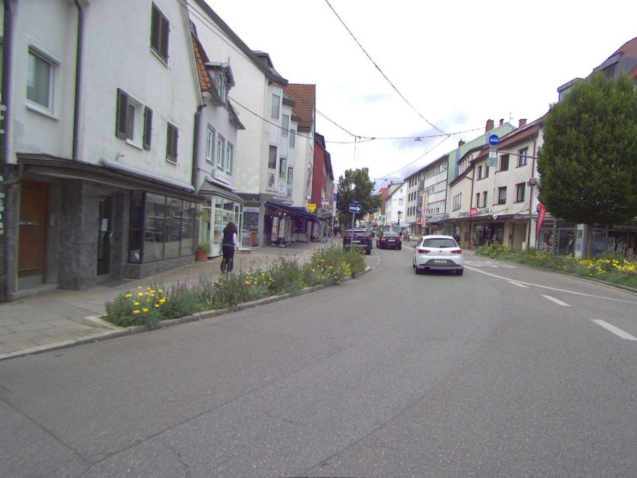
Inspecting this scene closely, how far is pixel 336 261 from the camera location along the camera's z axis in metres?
11.9

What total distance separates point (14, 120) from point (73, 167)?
47.3 inches

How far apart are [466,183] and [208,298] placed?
40354mm

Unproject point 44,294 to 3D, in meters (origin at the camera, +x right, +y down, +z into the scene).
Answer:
(-5.39, 1.06, 7.76)

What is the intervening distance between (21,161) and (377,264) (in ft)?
41.4

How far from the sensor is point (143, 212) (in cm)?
1134

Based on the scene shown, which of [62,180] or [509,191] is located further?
[509,191]

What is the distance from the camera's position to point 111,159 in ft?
30.8

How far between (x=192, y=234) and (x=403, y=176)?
224ft

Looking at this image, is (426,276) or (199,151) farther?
(199,151)

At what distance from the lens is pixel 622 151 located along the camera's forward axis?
52.6 feet

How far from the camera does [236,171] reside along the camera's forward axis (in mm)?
24020

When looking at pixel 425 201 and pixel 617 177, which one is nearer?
pixel 617 177

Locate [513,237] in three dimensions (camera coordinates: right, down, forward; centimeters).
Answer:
(1717, -13, 3431)

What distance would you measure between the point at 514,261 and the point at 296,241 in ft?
48.5

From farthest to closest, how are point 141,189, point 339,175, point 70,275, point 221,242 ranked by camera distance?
point 339,175 → point 221,242 → point 141,189 → point 70,275

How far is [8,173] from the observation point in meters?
7.31

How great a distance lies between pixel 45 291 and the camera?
309 inches

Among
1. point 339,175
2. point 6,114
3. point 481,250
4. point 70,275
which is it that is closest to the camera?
point 6,114

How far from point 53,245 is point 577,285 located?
13.9 meters

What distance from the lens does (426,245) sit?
14.0 m

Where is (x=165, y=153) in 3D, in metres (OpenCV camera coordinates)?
(-4.96, -2.66, 12.80)

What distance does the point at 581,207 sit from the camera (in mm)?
17275
